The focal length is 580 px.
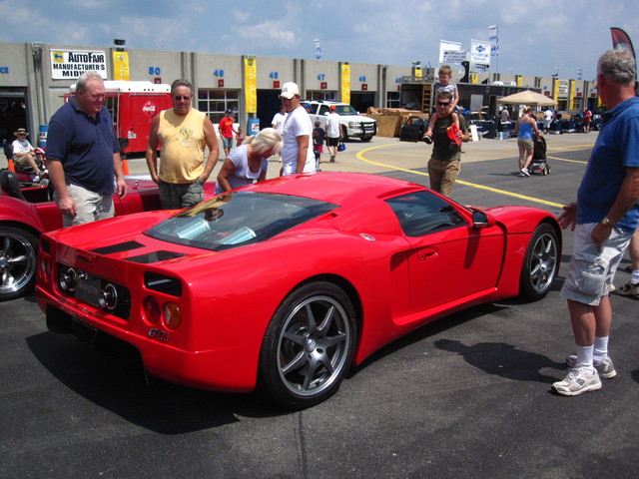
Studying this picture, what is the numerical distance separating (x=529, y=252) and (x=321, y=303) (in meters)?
2.27

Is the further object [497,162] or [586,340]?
[497,162]

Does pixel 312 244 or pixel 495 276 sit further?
pixel 495 276

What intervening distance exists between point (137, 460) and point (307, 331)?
101 cm

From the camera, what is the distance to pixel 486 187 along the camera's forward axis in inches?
497

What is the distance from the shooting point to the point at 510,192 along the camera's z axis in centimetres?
1190

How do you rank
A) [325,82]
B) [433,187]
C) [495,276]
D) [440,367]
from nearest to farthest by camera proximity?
[440,367] < [495,276] < [433,187] < [325,82]

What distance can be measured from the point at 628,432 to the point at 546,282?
2.16 metres

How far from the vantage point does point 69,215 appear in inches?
178

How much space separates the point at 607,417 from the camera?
3.06 metres

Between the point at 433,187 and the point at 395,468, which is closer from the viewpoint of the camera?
the point at 395,468

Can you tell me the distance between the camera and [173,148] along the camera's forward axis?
5234mm

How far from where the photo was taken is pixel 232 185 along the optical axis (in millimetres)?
5609

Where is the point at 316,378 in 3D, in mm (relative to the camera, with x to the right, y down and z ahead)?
(-19, 762, 3189)

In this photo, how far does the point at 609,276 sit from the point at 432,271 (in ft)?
3.38

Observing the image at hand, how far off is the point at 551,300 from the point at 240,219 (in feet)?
9.49

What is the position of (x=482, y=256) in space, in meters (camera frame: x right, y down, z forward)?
(1.18, 0.13, 4.20)

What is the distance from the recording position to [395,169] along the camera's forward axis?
16.3 meters

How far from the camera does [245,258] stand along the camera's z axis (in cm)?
287

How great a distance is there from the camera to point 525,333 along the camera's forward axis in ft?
13.9

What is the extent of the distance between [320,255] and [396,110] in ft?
103

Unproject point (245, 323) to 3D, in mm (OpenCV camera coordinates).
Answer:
(-348, 395, 2727)

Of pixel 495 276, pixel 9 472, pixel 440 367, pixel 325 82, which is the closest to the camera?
pixel 9 472
